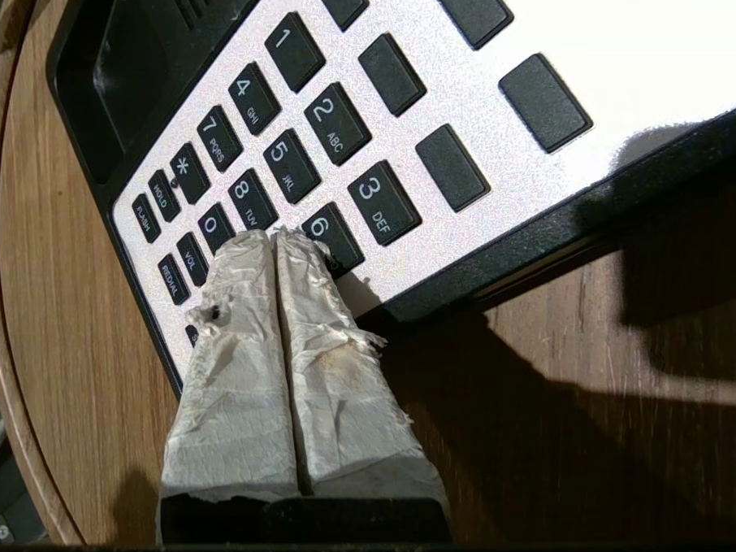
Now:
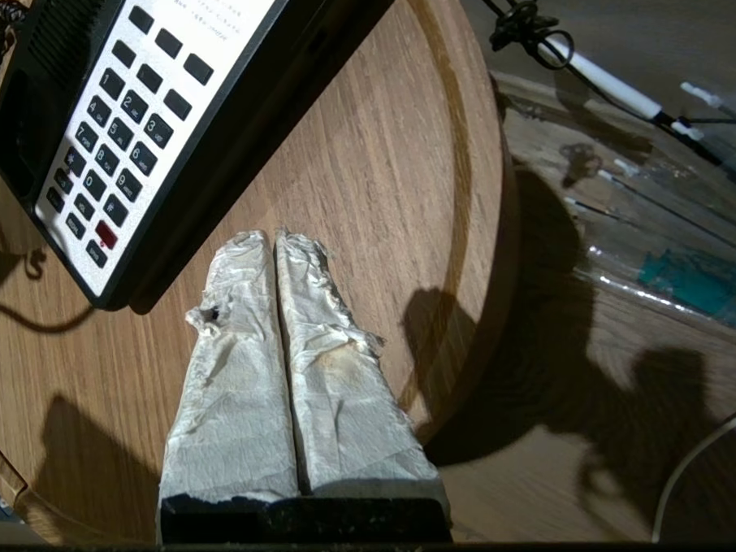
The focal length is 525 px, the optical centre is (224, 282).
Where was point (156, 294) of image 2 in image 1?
hidden
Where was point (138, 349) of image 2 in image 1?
hidden
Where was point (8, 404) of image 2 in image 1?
[70, 443]
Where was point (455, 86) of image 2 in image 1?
out of view
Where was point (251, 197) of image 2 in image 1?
[542, 316]
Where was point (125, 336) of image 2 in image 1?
hidden
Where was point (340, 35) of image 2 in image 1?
out of view
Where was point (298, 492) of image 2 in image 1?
on the gripper
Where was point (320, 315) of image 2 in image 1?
on the gripper
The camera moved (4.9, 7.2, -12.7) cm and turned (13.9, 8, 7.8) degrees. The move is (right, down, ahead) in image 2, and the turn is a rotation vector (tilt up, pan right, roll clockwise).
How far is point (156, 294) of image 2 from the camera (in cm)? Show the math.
Match in image 1: hidden, so can't triangulate
Depth ~ 28.4 cm
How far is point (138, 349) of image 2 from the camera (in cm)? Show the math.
Match in image 1: hidden, so can't triangulate
Depth ~ 28.9 cm
